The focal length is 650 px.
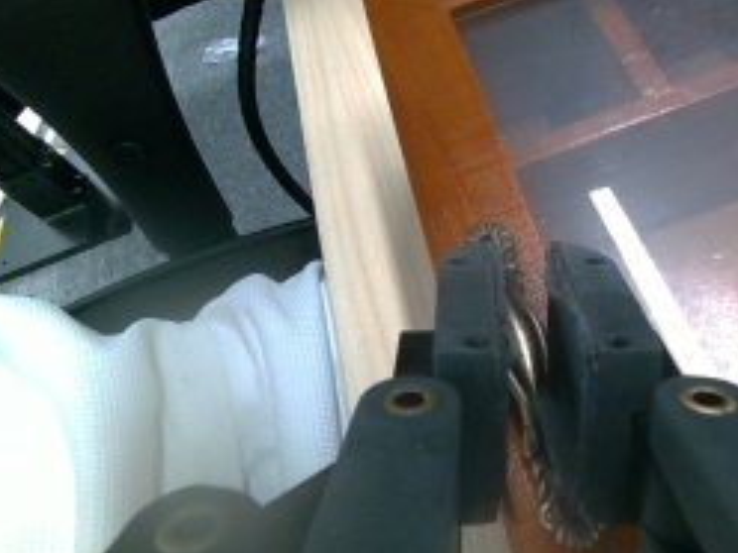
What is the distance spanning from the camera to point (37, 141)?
4.445 ft

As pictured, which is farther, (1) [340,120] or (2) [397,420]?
(1) [340,120]

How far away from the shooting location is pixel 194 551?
57 mm

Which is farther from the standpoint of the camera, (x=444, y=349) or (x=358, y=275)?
(x=358, y=275)

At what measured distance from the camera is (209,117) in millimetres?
1458

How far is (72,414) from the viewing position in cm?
27.4

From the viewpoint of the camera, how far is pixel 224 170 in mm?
1346

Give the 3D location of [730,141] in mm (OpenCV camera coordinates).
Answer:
(99, -37, 163)

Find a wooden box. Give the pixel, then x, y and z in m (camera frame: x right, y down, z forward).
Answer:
[432,93], at (0.018, -0.052, 0.180)

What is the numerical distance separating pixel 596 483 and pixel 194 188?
0.42 meters

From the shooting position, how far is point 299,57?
0.998ft

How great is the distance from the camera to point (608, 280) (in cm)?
8.9

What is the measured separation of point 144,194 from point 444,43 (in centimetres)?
31.8

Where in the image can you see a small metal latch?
(522, 349)

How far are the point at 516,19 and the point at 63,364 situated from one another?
229 mm

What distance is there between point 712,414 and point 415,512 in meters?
0.03

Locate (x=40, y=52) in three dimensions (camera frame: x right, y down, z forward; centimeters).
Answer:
(-16.9, -11.8, 36.2)

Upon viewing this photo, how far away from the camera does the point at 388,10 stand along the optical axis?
20.5 cm

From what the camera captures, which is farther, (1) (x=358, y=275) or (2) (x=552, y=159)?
(1) (x=358, y=275)
